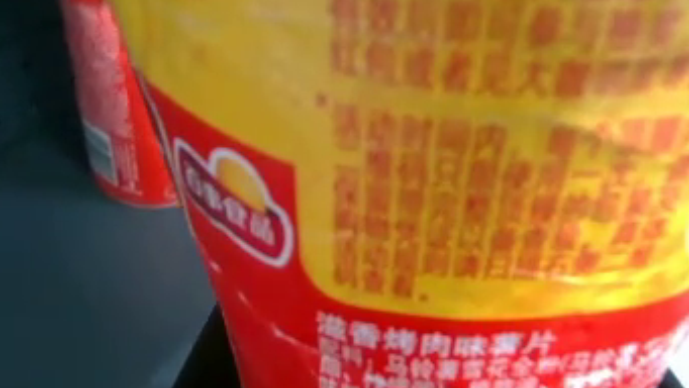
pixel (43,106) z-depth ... 342 millimetres
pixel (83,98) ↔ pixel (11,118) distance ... 66 millimetres
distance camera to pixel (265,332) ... 59 millimetres
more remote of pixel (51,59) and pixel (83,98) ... pixel (51,59)
